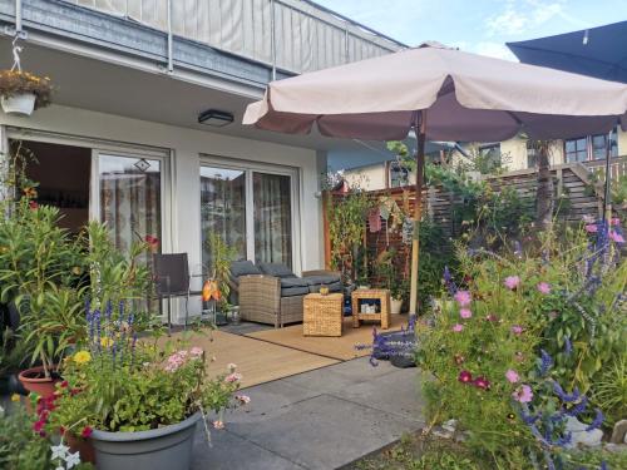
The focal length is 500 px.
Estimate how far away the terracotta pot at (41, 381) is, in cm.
260.9
